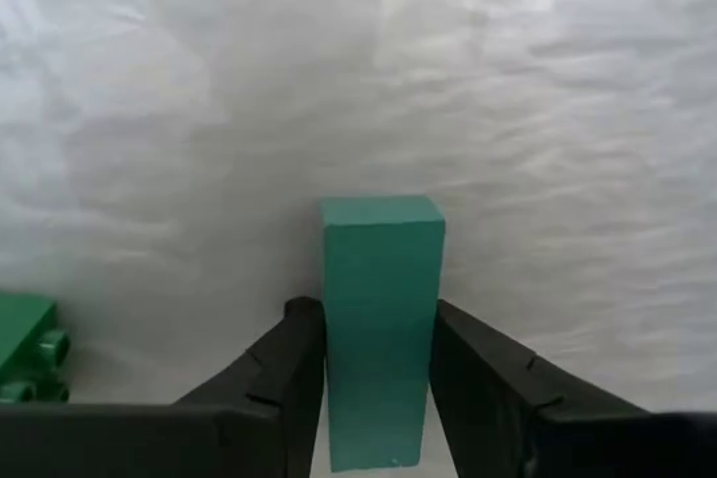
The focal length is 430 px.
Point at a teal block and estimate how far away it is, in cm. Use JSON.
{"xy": [384, 231], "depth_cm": 8.2}
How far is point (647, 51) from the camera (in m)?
0.09
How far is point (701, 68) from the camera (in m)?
0.09
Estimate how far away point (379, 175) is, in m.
0.10
